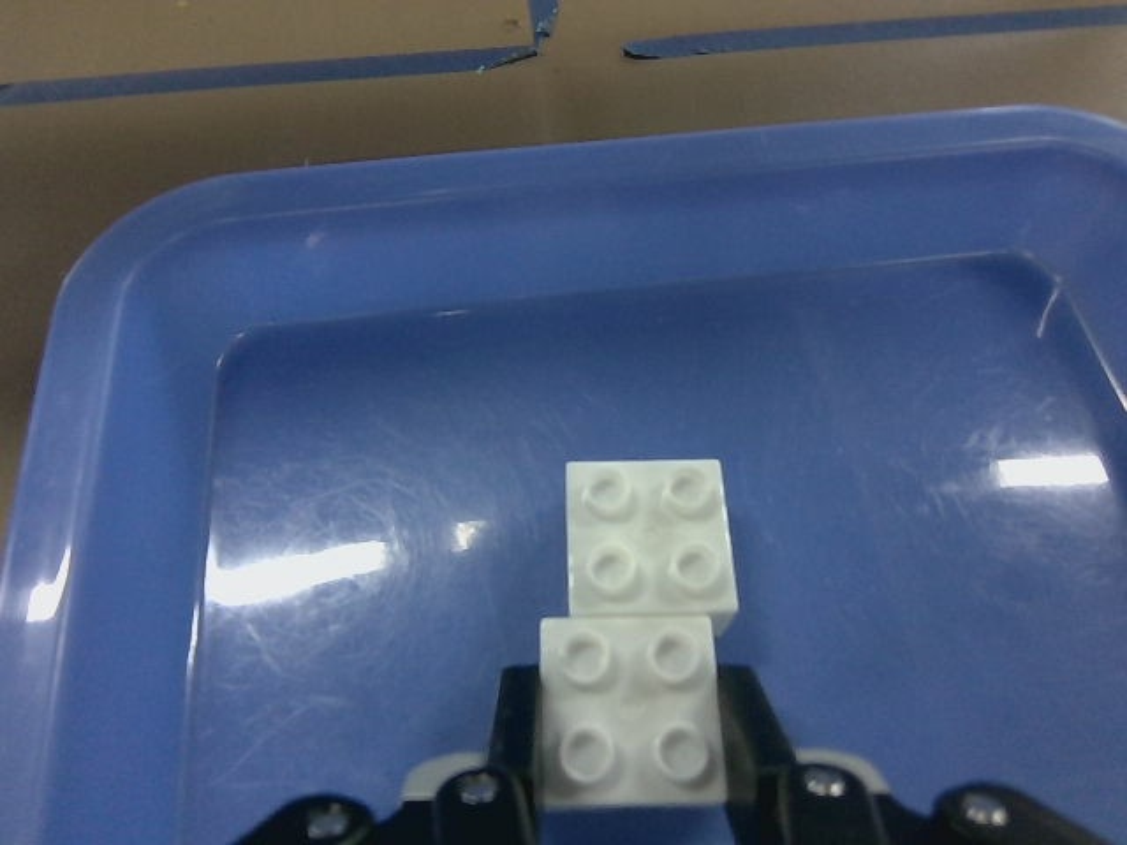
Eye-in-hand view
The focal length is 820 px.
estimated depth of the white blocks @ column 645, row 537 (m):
0.159
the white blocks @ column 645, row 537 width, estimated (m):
0.032
